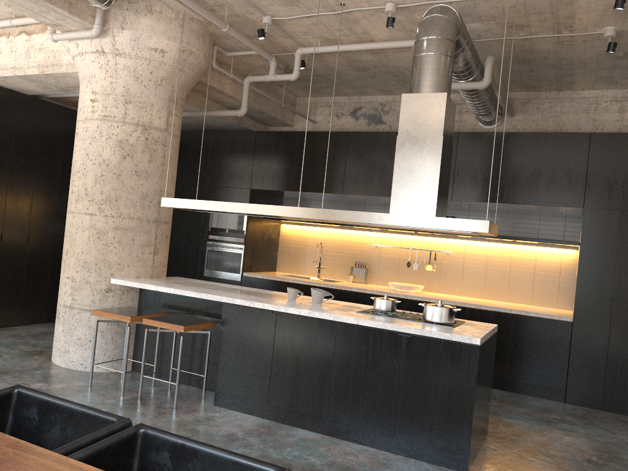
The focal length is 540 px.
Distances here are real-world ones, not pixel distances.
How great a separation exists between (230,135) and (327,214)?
3.99 meters

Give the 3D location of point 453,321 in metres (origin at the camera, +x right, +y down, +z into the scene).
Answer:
(1.11, 0.69, 4.33)

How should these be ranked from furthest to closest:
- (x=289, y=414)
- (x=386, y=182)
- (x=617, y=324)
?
(x=386, y=182) → (x=617, y=324) → (x=289, y=414)

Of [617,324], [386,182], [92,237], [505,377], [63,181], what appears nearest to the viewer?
[92,237]

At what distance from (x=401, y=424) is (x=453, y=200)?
341 cm

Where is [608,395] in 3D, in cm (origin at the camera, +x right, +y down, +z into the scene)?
(316, 172, 585)

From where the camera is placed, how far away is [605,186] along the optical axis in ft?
19.6

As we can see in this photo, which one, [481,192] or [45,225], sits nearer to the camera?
[481,192]

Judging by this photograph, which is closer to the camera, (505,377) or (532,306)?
(505,377)

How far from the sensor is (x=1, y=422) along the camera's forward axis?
2.37 metres

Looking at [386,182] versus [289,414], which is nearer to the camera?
[289,414]

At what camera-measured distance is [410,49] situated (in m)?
6.20

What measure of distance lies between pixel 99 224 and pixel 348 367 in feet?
9.53

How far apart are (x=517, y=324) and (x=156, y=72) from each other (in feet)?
15.8

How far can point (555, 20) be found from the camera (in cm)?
510

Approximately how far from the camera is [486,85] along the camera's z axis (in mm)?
5353

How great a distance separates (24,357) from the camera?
223 inches

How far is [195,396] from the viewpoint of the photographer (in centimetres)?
494

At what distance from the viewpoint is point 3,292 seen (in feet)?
22.8

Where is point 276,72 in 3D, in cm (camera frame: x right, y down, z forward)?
(-48, -214, 711)

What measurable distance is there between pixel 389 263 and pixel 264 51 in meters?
3.53

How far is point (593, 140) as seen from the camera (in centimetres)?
603

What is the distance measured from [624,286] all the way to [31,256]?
7248 millimetres
